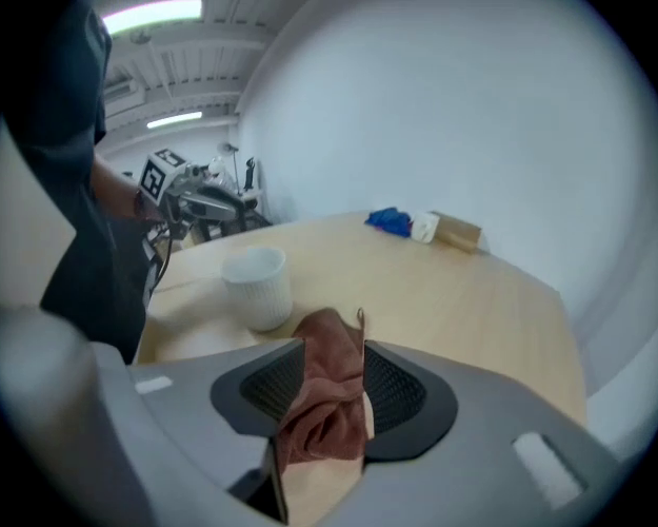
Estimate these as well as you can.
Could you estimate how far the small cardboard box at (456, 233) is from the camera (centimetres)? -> 49.1
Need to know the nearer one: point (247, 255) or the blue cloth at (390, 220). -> point (247, 255)
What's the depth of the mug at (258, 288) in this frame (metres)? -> 0.185
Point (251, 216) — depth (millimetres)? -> 3077
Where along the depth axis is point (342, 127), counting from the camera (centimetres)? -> 87.6
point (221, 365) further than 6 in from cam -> No
